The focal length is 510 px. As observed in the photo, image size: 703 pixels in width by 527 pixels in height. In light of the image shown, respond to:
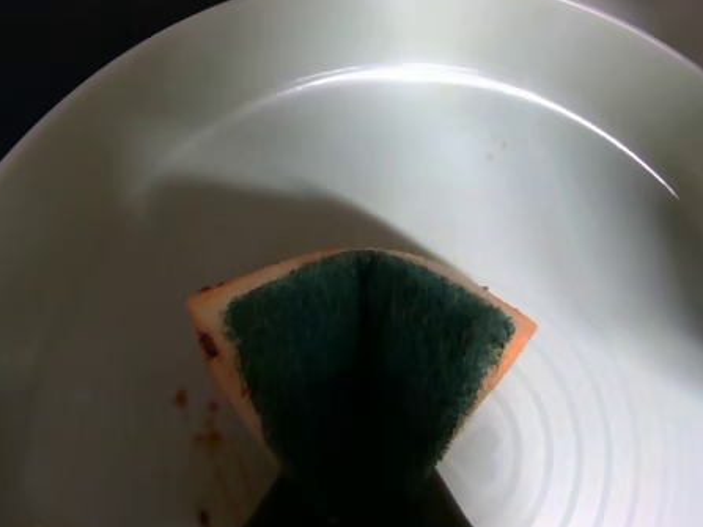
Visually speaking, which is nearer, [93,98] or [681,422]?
[93,98]

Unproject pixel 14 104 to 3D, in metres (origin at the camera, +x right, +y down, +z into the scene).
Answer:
(-0.074, -0.035, 0.112)

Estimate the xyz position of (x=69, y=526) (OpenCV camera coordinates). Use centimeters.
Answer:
(-5.2, 4.9, 9.4)

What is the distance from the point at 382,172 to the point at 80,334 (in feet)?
0.233

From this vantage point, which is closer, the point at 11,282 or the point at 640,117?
the point at 11,282

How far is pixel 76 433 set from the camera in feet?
0.320

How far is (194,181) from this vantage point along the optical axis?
10.7cm

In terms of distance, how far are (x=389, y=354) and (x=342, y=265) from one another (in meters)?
0.017

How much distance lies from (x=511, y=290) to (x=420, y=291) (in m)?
0.039

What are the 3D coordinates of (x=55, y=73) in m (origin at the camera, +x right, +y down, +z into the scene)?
(-0.067, -0.043, 0.116)

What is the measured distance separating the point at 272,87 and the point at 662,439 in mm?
118

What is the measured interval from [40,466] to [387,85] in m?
0.105

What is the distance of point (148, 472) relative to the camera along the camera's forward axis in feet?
0.322

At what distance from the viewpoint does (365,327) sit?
0.081 m

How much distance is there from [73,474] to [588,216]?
12.3 centimetres

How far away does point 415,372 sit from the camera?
0.079 m

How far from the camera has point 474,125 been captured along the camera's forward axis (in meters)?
0.118

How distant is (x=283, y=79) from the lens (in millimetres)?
108

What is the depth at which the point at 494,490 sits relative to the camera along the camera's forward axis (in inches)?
4.27

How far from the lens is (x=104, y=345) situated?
0.331ft
